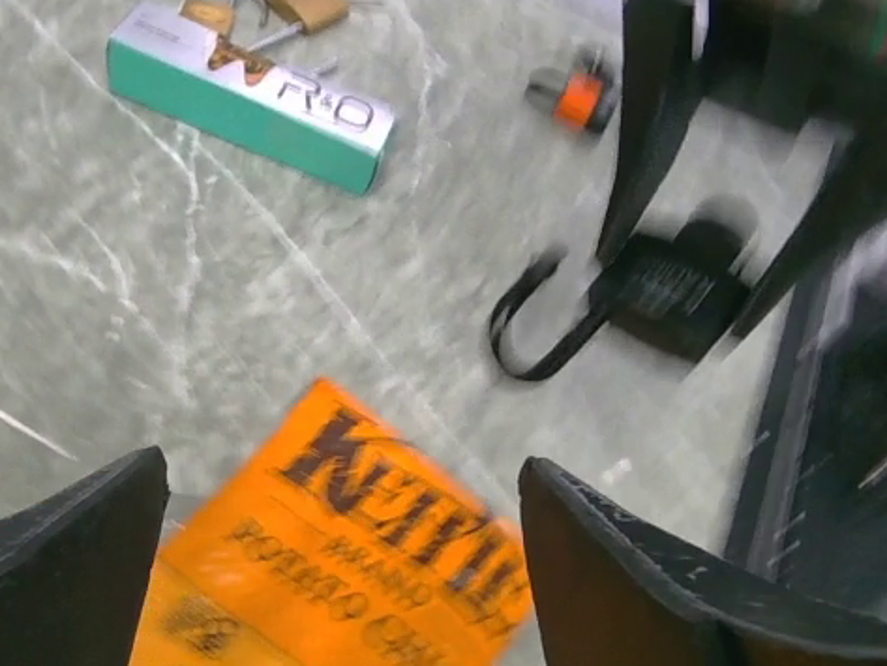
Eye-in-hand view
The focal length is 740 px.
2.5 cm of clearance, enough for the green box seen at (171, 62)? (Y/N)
N
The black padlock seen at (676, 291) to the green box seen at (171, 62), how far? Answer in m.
0.345 m
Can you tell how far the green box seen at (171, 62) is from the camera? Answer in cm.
45.9 cm
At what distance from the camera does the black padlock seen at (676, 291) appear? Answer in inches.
10.9 in
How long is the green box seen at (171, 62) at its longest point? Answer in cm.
18.5 cm
